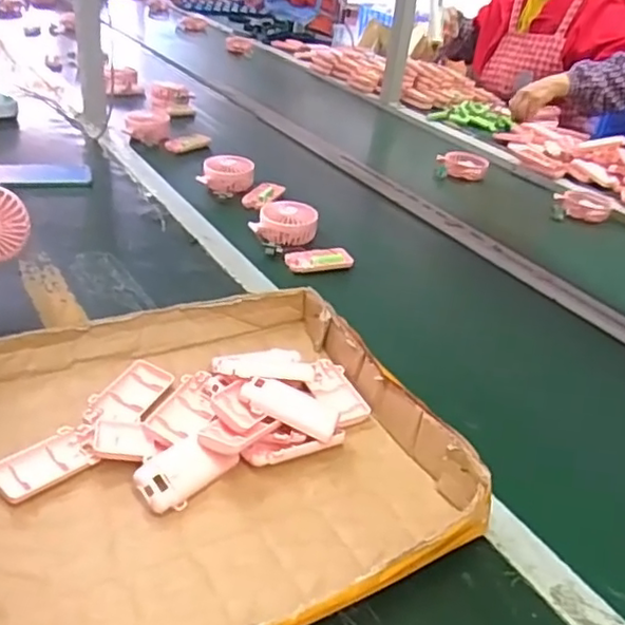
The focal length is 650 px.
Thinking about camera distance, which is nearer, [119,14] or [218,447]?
[218,447]

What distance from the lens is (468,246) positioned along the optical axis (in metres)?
1.00

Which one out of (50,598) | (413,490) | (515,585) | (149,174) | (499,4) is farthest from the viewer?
(499,4)

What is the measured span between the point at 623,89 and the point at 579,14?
0.23m

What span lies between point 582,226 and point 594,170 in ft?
0.52

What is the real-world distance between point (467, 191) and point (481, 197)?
33 millimetres

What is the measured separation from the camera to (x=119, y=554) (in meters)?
0.50

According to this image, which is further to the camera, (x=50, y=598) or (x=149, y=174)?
(x=149, y=174)

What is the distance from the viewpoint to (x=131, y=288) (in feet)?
2.67

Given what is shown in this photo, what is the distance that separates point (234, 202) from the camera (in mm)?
1057

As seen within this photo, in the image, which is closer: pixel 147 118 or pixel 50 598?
pixel 50 598

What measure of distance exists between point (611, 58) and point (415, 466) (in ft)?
4.14

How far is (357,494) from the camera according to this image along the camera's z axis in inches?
22.36

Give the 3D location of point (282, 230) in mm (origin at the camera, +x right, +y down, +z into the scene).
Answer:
(-44, -120, 957)

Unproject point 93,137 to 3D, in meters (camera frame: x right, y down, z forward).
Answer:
(-0.410, -0.327, 1.220)

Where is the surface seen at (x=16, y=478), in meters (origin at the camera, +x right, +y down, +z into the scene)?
(-0.241, 0.135, 0.529)

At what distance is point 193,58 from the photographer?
6.683ft

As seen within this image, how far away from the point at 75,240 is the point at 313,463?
51.8 centimetres

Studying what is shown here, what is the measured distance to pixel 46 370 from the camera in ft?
2.10

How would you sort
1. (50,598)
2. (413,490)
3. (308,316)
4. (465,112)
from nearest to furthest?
(50,598) < (413,490) < (308,316) < (465,112)

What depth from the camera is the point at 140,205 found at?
1.02 metres

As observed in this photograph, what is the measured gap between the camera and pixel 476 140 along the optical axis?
140.7 centimetres

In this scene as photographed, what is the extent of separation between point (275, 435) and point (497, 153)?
977 millimetres
